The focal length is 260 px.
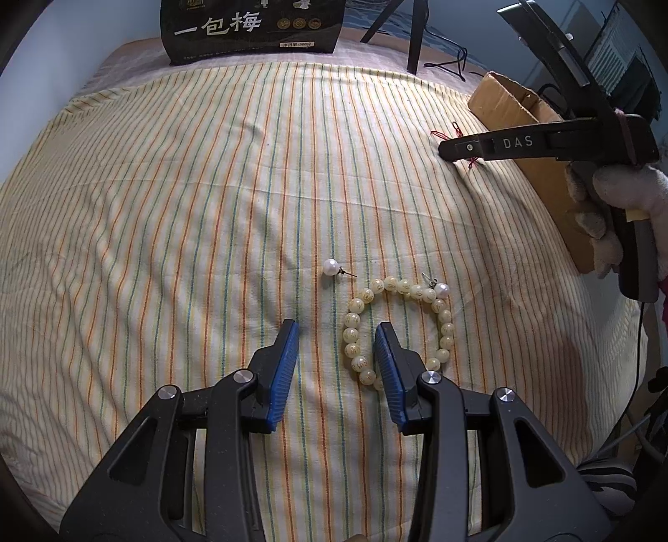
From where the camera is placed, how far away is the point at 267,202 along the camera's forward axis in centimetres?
14.3

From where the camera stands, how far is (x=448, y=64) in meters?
0.361

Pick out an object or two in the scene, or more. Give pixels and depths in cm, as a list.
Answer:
- striped cloth (175,217): 12.8 cm

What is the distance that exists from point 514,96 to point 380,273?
14.71 inches

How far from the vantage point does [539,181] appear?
205 millimetres

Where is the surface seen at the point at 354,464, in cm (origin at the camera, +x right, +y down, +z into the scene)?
(1.0, 9.7, 9.6)

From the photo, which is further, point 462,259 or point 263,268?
point 462,259

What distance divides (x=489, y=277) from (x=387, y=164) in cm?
10.7

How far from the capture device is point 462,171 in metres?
0.192

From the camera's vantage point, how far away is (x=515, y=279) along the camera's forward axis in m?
0.157

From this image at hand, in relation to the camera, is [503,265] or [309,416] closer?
[309,416]

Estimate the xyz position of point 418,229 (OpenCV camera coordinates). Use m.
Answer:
(0.053, -0.021, 0.155)

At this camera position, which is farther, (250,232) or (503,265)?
(503,265)

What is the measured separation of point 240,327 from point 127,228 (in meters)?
0.096

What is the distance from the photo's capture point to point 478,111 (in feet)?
0.812

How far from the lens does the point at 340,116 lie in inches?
7.56

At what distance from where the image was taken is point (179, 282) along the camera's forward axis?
11.5 centimetres

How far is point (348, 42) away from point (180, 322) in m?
0.453
